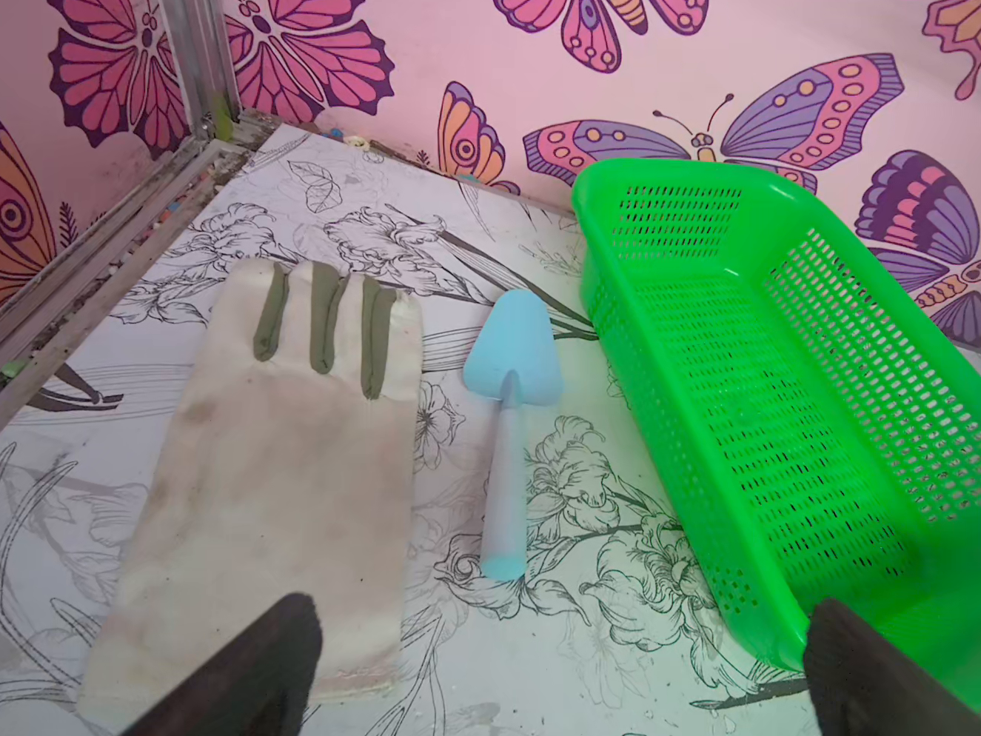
which is closer to the gripper fingertips, the pale blue trowel or the green basket at (856, 479)?
a. the pale blue trowel b. the green basket
a. the pale blue trowel
Which lateral direction increases the gripper's distance from the cream work glove?
a. left b. right
b. right
Imagine the robot picked up the green basket at (856, 479) and placed it at the cream work glove. Would it have moved the object closer to the camera or farther from the camera?
a. farther b. closer
b. closer
Relative to the photo, should the pale blue trowel be pushed down or up so it arrives at the cream work glove?
a. down b. up
a. down
